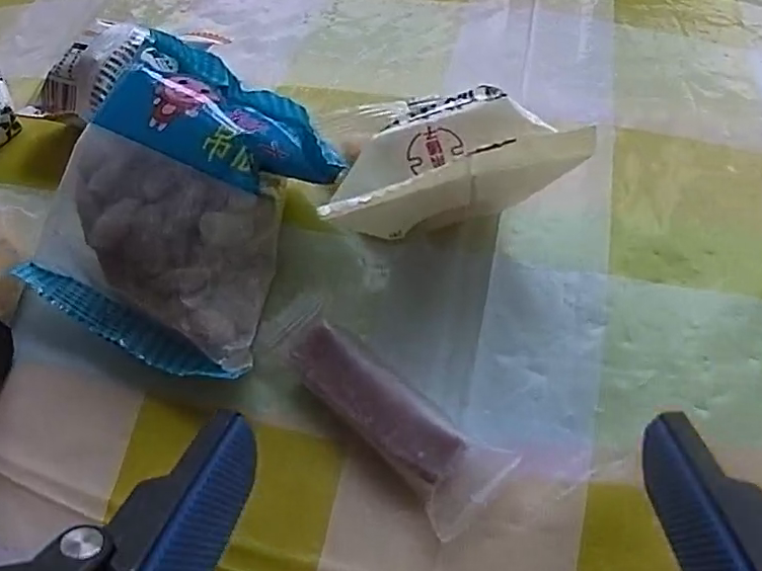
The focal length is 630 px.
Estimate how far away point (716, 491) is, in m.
0.085
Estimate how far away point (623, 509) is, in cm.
13.0
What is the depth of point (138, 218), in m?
0.132
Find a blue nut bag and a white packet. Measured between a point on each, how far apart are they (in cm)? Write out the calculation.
Blue nut bag: pixel (156, 249), depth ≈ 13.2 cm
White packet: pixel (438, 162), depth ≈ 13.8 cm
Difference across the image ≈ 6.7 cm
Depth difference = 13.8 − 13.2 = 0.6 cm
Total distance = √(difference across the image² + depth difference²) = √(6.7² + 0.6²) = 6.7 cm
